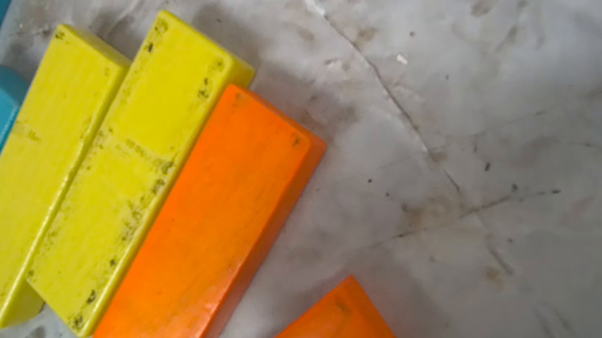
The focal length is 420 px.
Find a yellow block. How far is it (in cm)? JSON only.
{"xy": [180, 74], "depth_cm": 11.7}
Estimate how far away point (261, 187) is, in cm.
10.8
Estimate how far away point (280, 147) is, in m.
0.107
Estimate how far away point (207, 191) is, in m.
0.113
